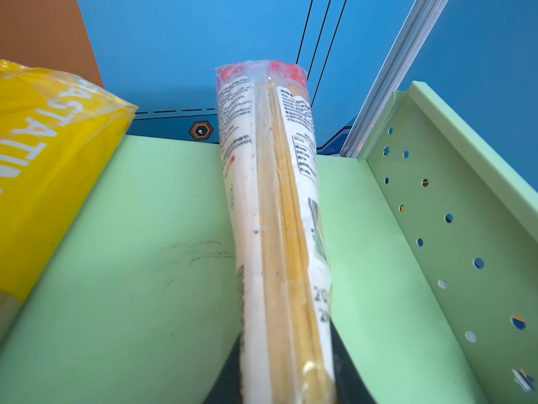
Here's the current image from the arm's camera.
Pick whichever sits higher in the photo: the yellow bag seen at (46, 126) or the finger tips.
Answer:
In the photo, the yellow bag seen at (46, 126) appears higher than the finger tips.
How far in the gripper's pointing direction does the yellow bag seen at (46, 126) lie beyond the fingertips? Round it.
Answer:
Around 0.07 m to go.
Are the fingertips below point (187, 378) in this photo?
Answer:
Nope.
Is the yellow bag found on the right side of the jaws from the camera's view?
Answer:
nope
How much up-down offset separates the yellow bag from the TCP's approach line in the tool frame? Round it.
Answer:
Approximately 0.06 m up.
